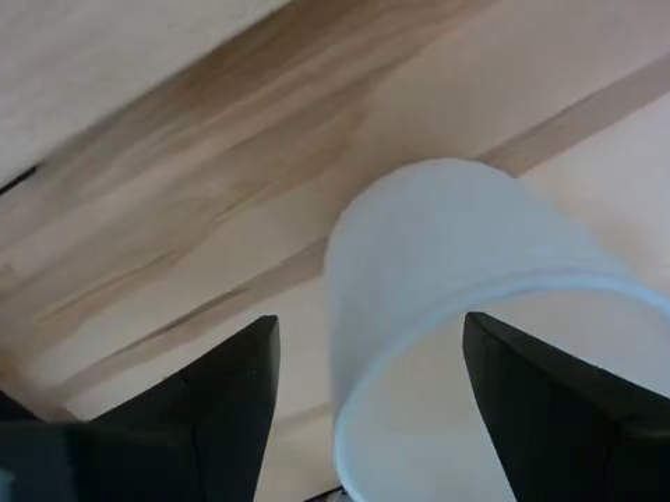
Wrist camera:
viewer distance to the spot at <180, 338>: 7.5 in.
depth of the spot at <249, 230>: 6.7 in.
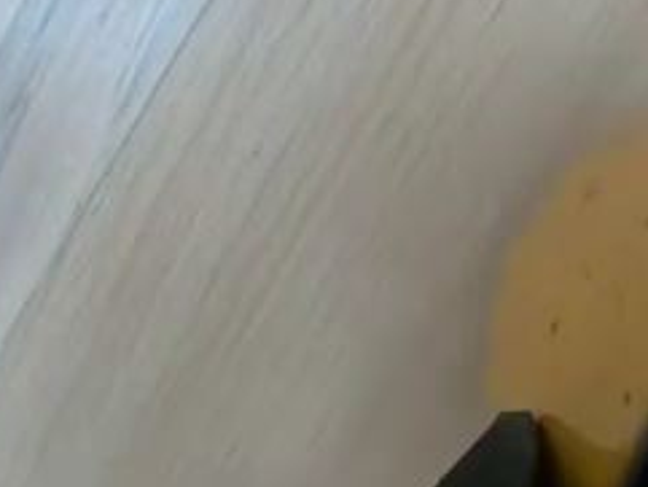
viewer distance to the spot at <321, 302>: 7.5 in.
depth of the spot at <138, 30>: 7.7 in.
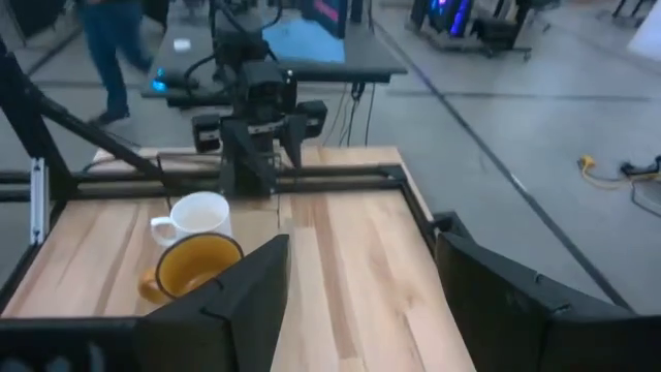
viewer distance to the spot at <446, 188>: 90.8 in.
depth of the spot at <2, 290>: 20.8 in.
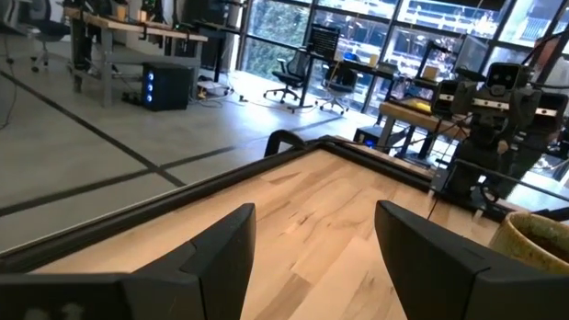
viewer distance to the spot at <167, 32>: 119.1 in.
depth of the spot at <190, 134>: 108.9 in.
